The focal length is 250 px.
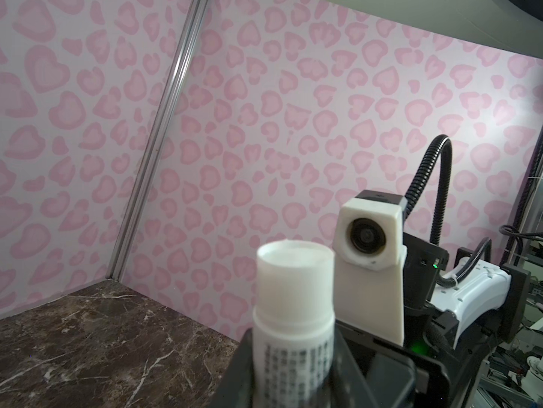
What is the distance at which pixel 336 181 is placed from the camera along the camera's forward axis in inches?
28.20

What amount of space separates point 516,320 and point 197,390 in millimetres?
554

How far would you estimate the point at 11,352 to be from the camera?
47.5 cm

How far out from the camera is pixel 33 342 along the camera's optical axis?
0.509 meters

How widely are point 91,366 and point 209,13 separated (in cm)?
87.9

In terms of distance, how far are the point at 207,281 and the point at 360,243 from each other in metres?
0.717

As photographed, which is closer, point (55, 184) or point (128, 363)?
point (128, 363)

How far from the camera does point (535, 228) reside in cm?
58.3

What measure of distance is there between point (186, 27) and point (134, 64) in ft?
0.686

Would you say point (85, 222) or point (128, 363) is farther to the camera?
point (85, 222)

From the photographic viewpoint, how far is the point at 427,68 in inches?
26.16

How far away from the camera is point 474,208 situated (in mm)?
641

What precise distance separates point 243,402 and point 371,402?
3.1 centimetres

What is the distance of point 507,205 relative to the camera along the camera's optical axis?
62.5 centimetres

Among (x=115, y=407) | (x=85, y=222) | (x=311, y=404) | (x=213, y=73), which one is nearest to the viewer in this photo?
(x=311, y=404)

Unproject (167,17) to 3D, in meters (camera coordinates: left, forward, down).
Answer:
(0.277, 0.695, -0.471)

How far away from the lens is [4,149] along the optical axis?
1.566ft

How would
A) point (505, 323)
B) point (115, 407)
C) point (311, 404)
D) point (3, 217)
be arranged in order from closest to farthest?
point (311, 404) → point (505, 323) → point (115, 407) → point (3, 217)

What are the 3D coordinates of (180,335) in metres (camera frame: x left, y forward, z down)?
(0.222, 0.651, 0.302)

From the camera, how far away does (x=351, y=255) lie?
143 mm

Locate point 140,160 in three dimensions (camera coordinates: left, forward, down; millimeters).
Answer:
(385, 778, -123)

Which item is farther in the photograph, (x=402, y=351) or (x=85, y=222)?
(x=85, y=222)

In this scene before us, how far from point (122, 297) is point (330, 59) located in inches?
33.27
